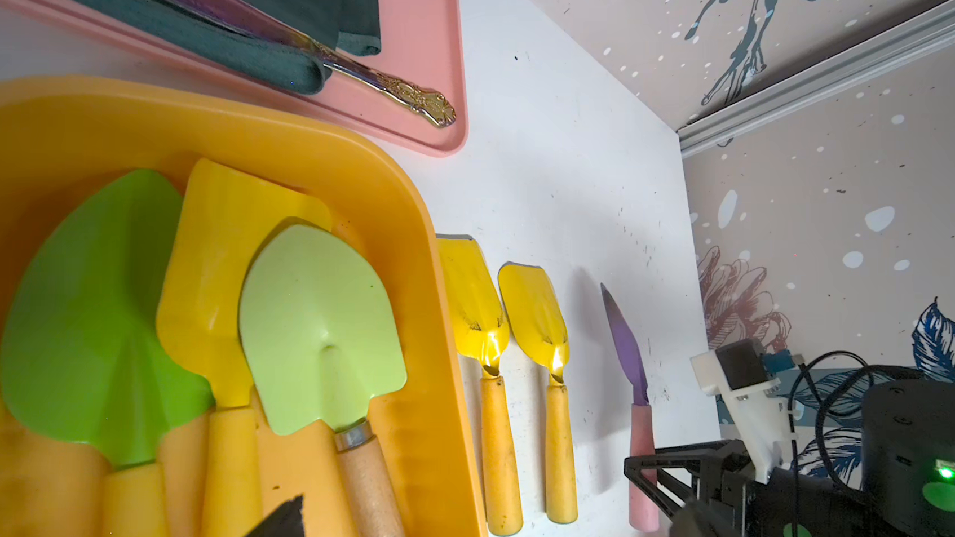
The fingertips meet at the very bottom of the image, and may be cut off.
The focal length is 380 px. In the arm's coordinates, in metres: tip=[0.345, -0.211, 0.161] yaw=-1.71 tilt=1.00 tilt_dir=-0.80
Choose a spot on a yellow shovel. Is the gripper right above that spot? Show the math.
Yellow shovel: pixel (538, 325)
Where the gripper would land: (298, 461)
Offset right in the picture: about 0.166 m
Offset up in the picture: about 0.085 m
Picture right, in the arm's axes = (cos(yaw), sin(yaw)) = (cos(-1.71), sin(-1.71)) = (-0.139, -0.990)
Picture up, in the arm's axes = (-sin(yaw), cos(yaw)) = (0.990, -0.139)
Move = offset right * picture right + offset up * picture up = 0.166 * (-0.139, -0.990) + 0.085 * (0.990, -0.139) = (0.061, -0.176) m
Goal = tip + move = (0.345, -0.211) + (0.061, -0.176) = (0.406, -0.387) m
Length of the move = sqrt(0.061^2 + (-0.176)^2) = 0.186 m
Lined up (within 0.02 m)? 0.186 >= 0.02, so no
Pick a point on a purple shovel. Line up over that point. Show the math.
Purple shovel: pixel (643, 510)
Where the gripper would land: (298, 461)
Offset right in the picture: about 0.268 m
Offset up in the picture: about -0.056 m
Picture right, in the arm's axes = (cos(yaw), sin(yaw)) = (cos(-1.71), sin(-1.71)) = (-0.139, -0.990)
Picture up, in the arm's axes = (-sin(yaw), cos(yaw)) = (0.990, -0.139)
Move = offset right * picture right + offset up * picture up = 0.268 * (-0.139, -0.990) + (-0.056) * (0.990, -0.139) = (-0.093, -0.258) m
Goal = tip + move = (0.345, -0.211) + (-0.093, -0.258) = (0.252, -0.469) m
Length of the move = sqrt((-0.093)^2 + (-0.258)^2) = 0.274 m
Lined up before the move (within 0.02 m)? 0.274 >= 0.02, so no
